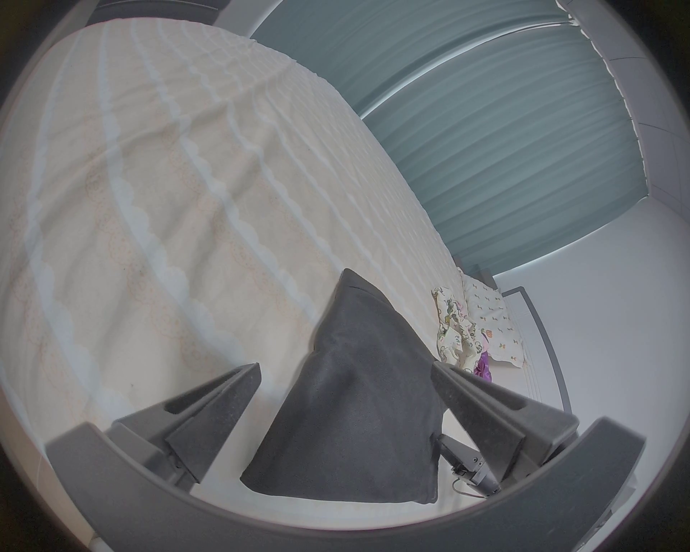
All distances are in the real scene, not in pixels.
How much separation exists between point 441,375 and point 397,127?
1611mm

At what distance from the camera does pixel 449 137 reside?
41.33 inches

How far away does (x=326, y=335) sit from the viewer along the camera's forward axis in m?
0.15

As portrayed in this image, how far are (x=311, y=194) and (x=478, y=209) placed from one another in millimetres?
1583

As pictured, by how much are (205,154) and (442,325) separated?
56.4 cm

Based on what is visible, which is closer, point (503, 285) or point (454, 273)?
point (454, 273)

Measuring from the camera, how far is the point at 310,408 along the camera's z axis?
0.370 feet

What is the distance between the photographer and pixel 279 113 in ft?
0.86

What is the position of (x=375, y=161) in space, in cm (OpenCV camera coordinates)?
(11.9, -44.1, 64.0)

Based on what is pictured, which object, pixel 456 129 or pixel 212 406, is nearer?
pixel 212 406

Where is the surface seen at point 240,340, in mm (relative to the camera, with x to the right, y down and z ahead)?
(-73, 45, 116)

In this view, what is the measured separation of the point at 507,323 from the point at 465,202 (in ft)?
3.15

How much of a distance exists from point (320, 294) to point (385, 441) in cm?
16.9

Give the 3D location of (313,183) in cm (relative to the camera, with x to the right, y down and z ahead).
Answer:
(-4.6, -13.8, 25.7)

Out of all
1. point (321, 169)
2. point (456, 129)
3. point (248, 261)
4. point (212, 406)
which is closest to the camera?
point (212, 406)

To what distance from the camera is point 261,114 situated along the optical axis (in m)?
0.22

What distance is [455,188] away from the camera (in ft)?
4.09

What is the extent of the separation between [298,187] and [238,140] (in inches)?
3.77

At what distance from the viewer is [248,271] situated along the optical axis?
141 mm

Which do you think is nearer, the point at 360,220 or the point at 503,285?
the point at 360,220

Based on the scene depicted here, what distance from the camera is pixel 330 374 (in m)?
0.14

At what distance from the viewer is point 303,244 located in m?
0.20

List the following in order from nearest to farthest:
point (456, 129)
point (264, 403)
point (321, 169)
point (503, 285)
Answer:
point (264, 403) < point (321, 169) < point (456, 129) < point (503, 285)
